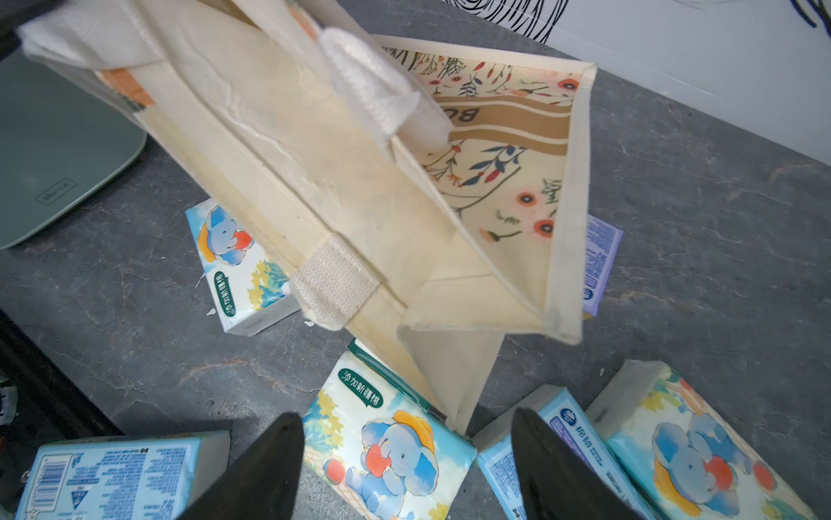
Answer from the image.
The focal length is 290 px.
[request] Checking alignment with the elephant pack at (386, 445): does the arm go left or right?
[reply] left
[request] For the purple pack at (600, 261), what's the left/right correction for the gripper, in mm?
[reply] Best guess: 186mm right.
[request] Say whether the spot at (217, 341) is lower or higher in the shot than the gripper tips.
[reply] The spot at (217, 341) is higher in the shot.
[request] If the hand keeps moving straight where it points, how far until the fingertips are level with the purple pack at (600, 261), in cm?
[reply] About 19.1cm along the axis.
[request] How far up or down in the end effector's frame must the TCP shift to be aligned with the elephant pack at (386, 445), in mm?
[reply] Shift 149mm down.
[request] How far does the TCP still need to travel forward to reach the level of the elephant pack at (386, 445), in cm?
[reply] 8.9cm or so.
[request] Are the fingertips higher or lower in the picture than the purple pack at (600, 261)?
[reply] In the picture, the fingertips appear lower than the purple pack at (600, 261).
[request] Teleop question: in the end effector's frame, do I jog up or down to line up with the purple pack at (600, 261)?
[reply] The gripper should go down.
